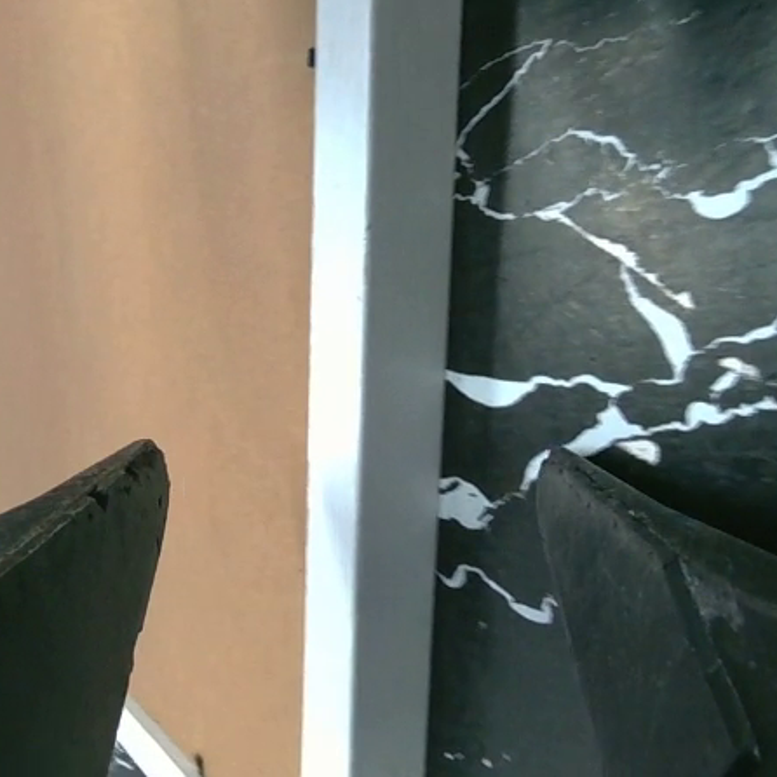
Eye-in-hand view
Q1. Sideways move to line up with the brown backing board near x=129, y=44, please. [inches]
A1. left by 3.0 inches

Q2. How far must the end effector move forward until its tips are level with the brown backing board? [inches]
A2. roughly 6.2 inches

